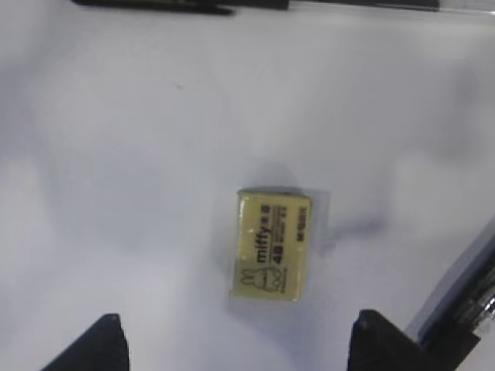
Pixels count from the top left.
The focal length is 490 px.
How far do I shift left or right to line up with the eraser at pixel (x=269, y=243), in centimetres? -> right: 1.1 centimetres
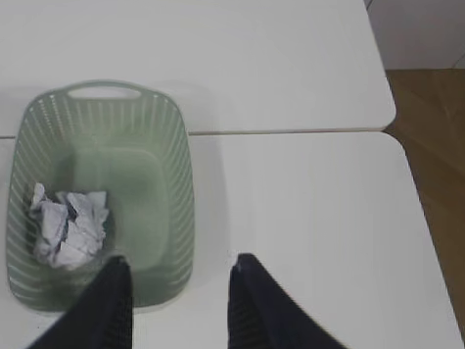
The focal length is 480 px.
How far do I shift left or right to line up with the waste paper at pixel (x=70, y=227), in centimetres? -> left: 9.1 centimetres
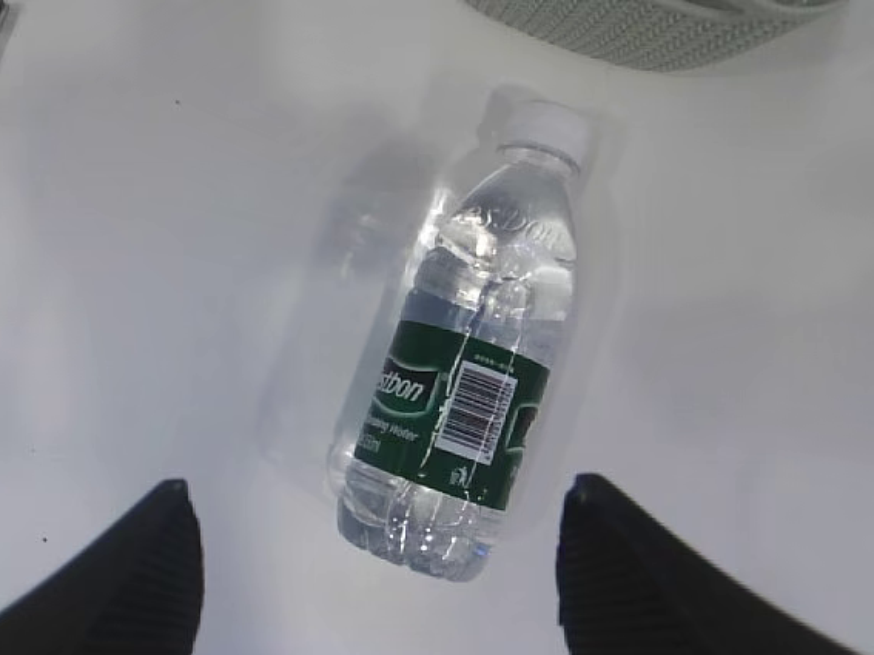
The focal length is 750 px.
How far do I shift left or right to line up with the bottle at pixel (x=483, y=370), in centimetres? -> right: 3.9 centimetres
